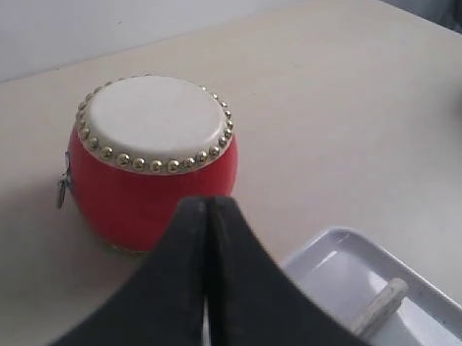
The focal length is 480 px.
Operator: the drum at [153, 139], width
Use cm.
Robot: It measures about 12.9cm.
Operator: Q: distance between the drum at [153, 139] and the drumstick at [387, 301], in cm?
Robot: Straight line: 20.8cm.
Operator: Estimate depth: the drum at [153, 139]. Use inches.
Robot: Looks like 13.7in.
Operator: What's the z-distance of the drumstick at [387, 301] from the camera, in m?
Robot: Looks like 0.358m.
